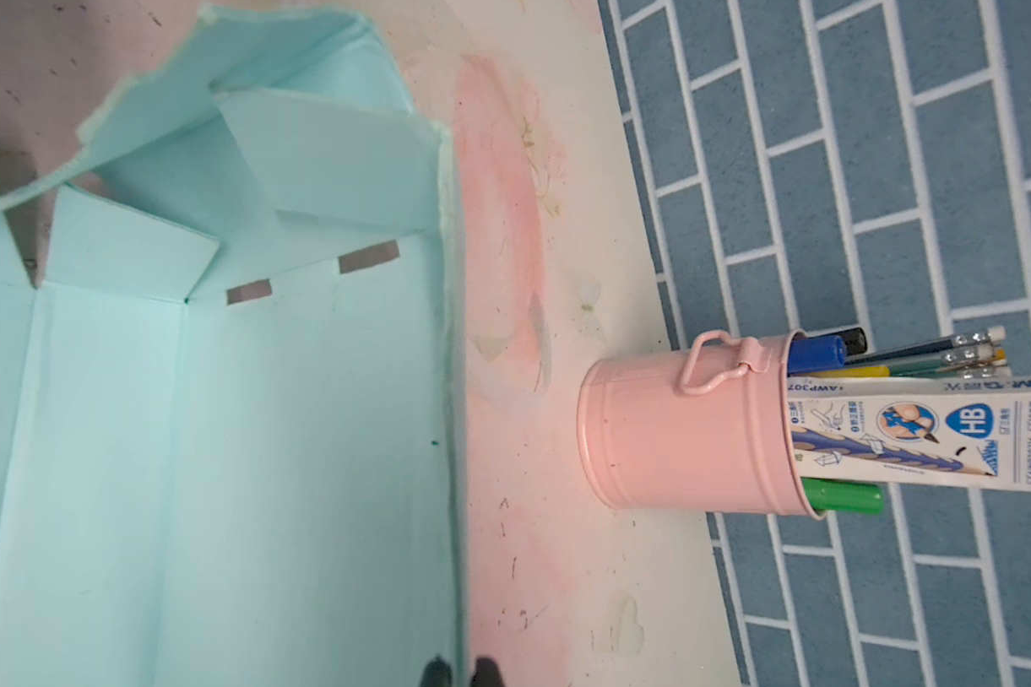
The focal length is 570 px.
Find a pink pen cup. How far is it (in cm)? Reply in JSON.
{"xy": [679, 419], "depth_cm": 31.5}
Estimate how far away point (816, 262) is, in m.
0.411
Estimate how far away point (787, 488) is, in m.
0.288
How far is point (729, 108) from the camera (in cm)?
42.7
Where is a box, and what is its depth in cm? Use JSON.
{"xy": [966, 433], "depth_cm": 26.6}
